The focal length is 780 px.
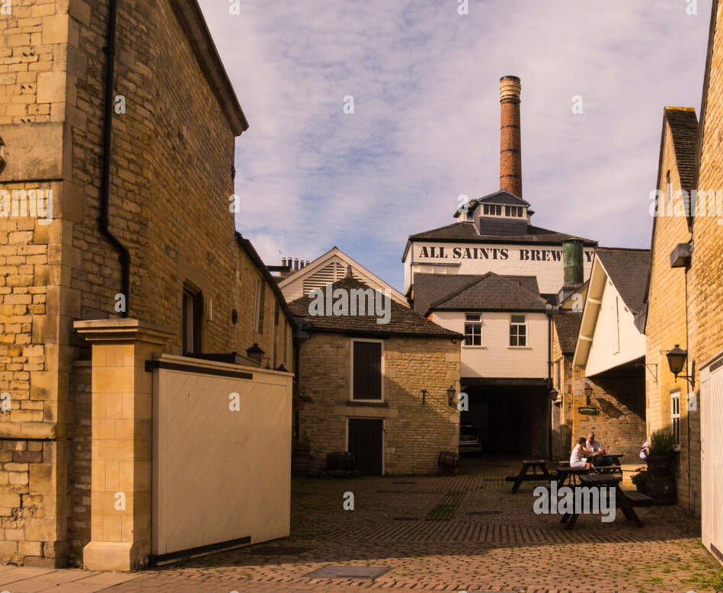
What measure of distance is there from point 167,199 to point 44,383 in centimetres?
403

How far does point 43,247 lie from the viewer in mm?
9754

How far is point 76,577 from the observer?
8.76 meters

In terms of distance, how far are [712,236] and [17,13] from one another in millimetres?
11150

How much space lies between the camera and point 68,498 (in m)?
9.55

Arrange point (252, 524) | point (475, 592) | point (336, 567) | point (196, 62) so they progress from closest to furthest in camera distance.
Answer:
point (475, 592), point (336, 567), point (252, 524), point (196, 62)

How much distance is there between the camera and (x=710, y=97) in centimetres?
1372

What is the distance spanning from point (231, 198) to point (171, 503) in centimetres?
1010

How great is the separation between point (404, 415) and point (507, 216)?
29989 mm

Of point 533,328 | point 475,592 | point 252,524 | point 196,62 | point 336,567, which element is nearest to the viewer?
point 475,592

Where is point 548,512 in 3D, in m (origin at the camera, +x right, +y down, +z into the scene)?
(3.77, 4.36, 15.58)

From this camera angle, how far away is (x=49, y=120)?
1000 cm

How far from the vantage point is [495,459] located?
120ft

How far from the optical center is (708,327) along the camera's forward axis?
13.7 metres

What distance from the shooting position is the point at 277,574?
912 centimetres

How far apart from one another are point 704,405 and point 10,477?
911 centimetres

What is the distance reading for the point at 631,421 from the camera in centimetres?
3035

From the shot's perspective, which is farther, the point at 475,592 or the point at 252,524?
the point at 252,524

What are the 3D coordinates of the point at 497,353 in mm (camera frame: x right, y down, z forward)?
(6337, 2654, 36260)

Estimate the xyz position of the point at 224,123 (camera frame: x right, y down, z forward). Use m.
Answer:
(-3.13, -3.94, 17.98)

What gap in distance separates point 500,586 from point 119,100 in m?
8.07

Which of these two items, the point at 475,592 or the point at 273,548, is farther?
the point at 273,548

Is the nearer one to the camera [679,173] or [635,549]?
[635,549]
